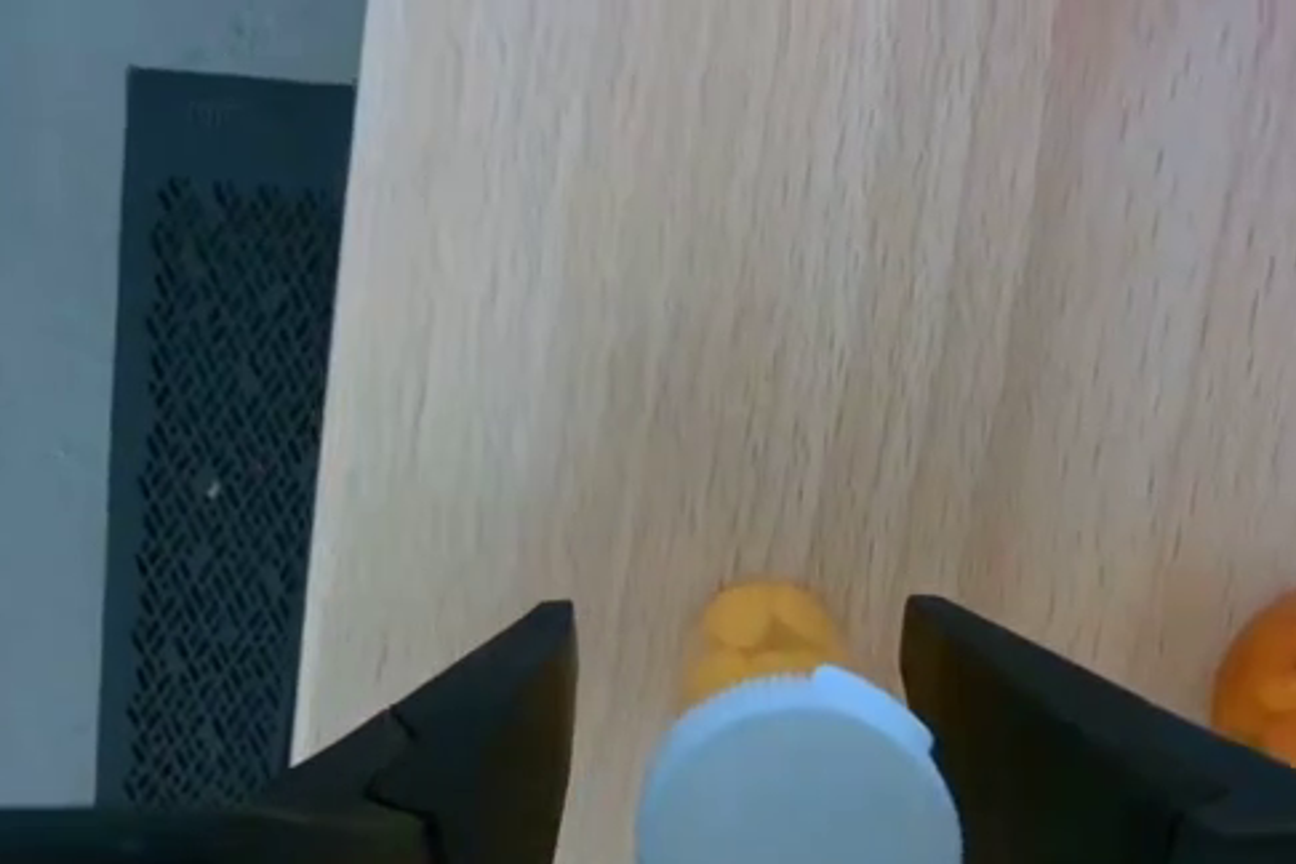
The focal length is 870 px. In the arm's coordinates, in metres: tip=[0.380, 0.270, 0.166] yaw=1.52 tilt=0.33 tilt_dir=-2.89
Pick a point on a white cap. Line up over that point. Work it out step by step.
White cap: pixel (796, 804)
Where the gripper would land: (739, 638)
Gap right in the image ≈ 0.005 m
Gap up in the image ≈ -0.007 m
Image right, in the arm's axes = (cos(yaw), sin(yaw)) = (cos(1.52), sin(1.52)) = (0.051, 0.999)
Image up, in the arm's axes = (-sin(yaw), cos(yaw)) = (-0.999, 0.051)
Move = gap right × image right + gap up × image up = 0.005 × (0.051, 0.999) + (-0.007) × (-0.999, 0.051) = (0.007, 0.005) m
Target = tip + move = (0.380, 0.270) + (0.007, 0.005) = (0.387, 0.275) m
Distance to move = √(0.007² + 0.005²) = 0.009 m
Lined up before the move (within 0.02 m)? 0.009 < 0.02, so yes
